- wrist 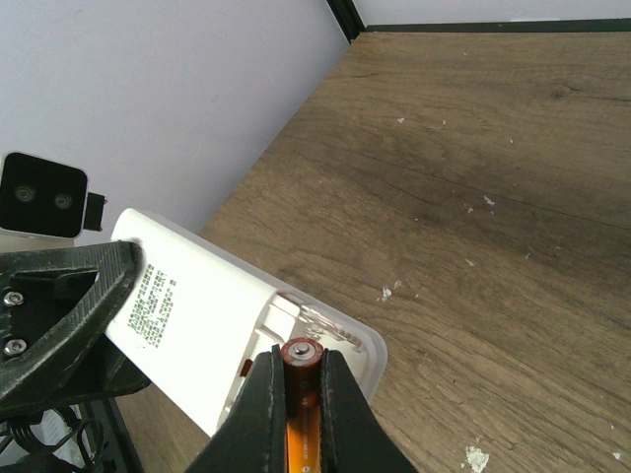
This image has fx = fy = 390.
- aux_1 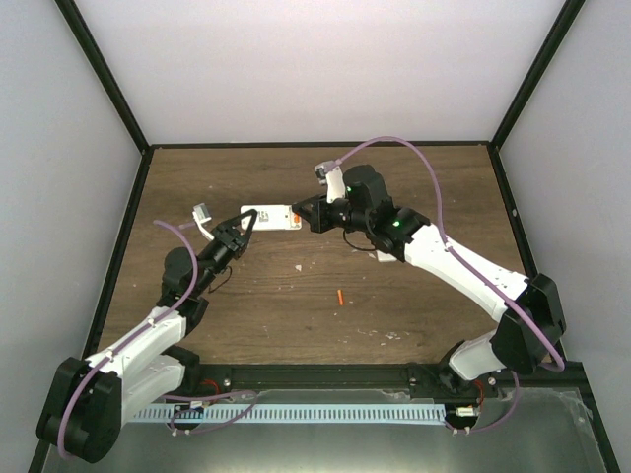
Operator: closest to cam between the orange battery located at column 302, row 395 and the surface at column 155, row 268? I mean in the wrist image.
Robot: the orange battery located at column 302, row 395
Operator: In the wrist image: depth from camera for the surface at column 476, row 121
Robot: roughly 18 inches
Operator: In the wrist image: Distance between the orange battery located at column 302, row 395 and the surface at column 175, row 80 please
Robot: roughly 23 inches
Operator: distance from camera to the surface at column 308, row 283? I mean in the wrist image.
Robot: roughly 18 inches
